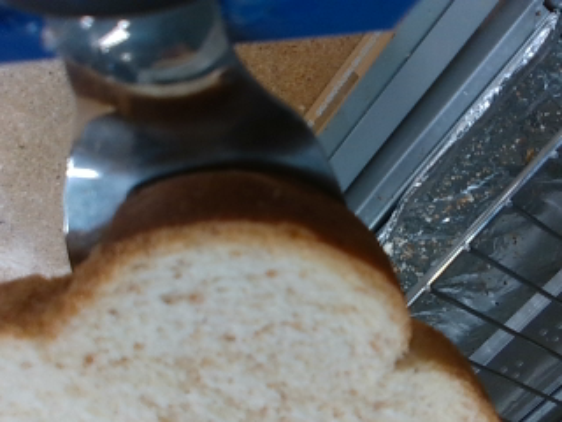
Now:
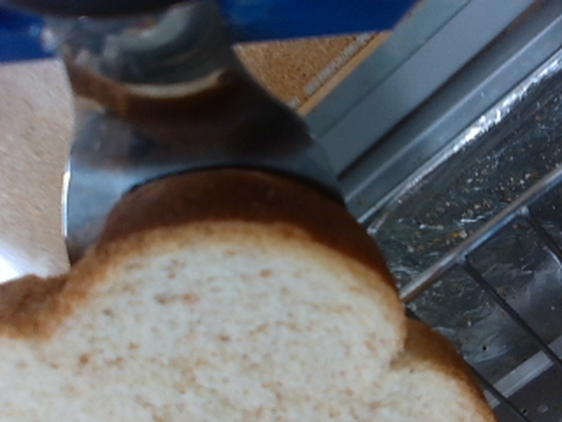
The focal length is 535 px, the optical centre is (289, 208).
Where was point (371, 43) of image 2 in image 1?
[364, 64]
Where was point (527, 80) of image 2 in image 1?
[501, 74]
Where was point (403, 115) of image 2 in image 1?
[402, 118]
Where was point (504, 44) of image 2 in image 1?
[477, 46]
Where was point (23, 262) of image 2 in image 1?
hidden
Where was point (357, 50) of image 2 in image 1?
[353, 71]
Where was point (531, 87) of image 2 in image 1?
[504, 81]
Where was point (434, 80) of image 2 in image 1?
[423, 85]
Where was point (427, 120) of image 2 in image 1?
[423, 121]
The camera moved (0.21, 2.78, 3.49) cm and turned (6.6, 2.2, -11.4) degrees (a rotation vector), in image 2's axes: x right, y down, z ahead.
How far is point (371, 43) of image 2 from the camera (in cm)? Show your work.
In image 1: (364, 64)
Lens distortion: small
Without the rotation = (364, 64) rotated by (-6.6, -2.2, 11.4) degrees = (362, 144)
Disparity in y = 144 − 43 = 101 px
Pixels from centre = 144 − 208 = -64 px
Depth = (focal length × move down − pixels from centre × move ahead) ÷ disparity = (535 × 2.78 − (-64) × 3.49) ÷ 101 = (1487.3 − (-223.36)) ÷ 101 = 1710.66 ÷ 101 = 16.9 cm
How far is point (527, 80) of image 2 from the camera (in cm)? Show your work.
In image 1: (501, 74)
Lens distortion: small
Without the rotation = (501, 74) rotated by (-6.6, -2.2, 11.4) degrees = (490, 180)
Disparity in y = 180 − 80 = 100 px
Pixels from centre = 180 − 208 = -28 px
Depth = (focal length × move down − pixels from centre × move ahead) ÷ disparity = (535 × 2.78 − (-28) × 3.49) ÷ 100 = (1487.3 − (-97.72)) ÷ 100 = 1585.02 ÷ 100 = 15.9 cm
